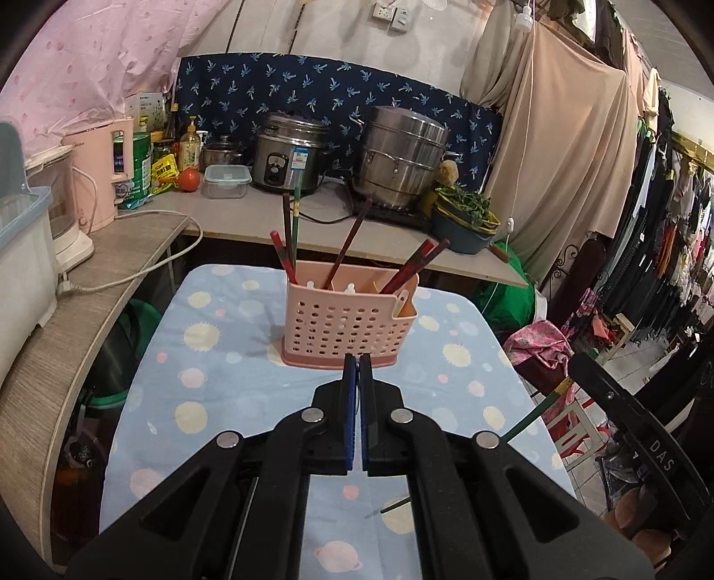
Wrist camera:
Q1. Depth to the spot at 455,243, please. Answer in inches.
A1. 32.8

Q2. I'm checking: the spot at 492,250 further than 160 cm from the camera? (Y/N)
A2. N

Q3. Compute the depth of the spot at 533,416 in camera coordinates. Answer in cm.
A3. 15.1

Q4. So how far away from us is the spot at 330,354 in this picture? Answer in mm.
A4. 390

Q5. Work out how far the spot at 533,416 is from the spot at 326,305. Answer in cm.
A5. 25.5

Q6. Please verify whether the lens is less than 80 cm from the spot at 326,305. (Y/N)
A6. Y

